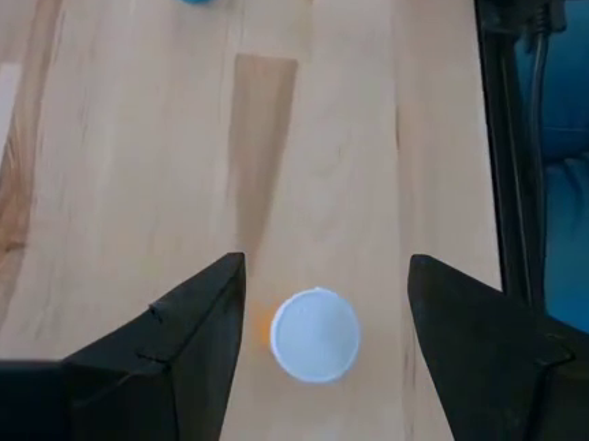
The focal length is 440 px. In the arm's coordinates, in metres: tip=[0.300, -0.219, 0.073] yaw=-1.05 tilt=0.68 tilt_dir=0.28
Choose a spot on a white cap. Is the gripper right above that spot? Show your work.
White cap: at (314, 336)
Spot straight below the gripper: (314, 287)
Error right in the picture ≈ 0.000 m
Error up in the picture ≈ -0.015 m
Picture right, in the arm's axes = (cos(yaw), sin(yaw)) = (cos(-1.05), sin(-1.05)) = (0.498, -0.867)
Picture up, in the arm's axes = (-sin(yaw), cos(yaw)) = (0.867, 0.498)
Move = error right * picture right + error up * picture up = 0.000 * (0.498, -0.867) + (-0.015) * (0.867, 0.498) = (-0.013, -0.007) m
Target = tip + move = (0.300, -0.219) + (-0.013, -0.007) = (0.287, -0.226) m
Length of the move = sqrt((-0.013)^2 + (-0.007)^2) = 0.015 m
Lined up (within 0.02 m)? 0.015 < 0.02, so yes
